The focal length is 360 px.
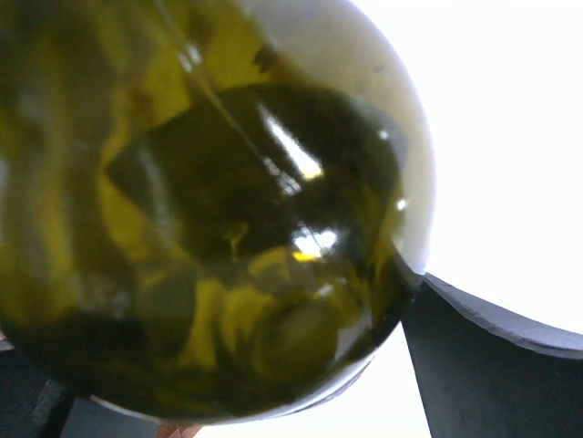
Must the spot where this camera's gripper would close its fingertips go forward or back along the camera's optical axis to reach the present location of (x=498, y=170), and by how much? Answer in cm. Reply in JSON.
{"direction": "forward", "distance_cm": 25.2}

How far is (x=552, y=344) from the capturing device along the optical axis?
6.1 cm

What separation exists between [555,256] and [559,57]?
21.2 cm

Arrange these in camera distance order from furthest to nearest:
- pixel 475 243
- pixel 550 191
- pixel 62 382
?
pixel 475 243 > pixel 550 191 > pixel 62 382

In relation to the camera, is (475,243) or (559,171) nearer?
(559,171)

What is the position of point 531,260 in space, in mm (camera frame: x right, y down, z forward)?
(279, 44, 417)

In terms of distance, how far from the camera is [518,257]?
423 millimetres

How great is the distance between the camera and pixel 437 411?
10.3 centimetres

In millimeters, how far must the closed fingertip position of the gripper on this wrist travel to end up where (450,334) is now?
70

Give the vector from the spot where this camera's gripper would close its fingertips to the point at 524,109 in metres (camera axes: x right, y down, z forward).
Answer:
(0.242, -0.138, 0.220)

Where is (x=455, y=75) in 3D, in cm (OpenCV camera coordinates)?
(17.6, -16.1, 38.7)

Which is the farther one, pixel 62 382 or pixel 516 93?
pixel 516 93

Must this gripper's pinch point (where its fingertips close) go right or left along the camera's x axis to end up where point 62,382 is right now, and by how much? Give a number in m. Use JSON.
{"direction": "left", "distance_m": 0.042}

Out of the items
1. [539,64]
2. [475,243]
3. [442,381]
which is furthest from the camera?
[475,243]

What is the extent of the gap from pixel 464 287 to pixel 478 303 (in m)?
0.42

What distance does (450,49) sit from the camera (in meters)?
0.38

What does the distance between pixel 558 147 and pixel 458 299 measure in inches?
14.50

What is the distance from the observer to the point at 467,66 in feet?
1.25

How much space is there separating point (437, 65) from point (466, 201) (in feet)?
0.53

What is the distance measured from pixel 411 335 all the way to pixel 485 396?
0.05 meters

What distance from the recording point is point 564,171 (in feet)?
1.22

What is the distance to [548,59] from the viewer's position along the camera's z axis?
1.135ft

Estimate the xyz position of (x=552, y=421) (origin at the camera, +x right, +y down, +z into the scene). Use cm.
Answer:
(4.4, 3.4, 6.1)

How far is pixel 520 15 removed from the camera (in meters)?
0.34

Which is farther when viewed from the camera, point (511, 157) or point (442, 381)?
point (511, 157)

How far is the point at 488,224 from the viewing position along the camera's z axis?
16.77 inches
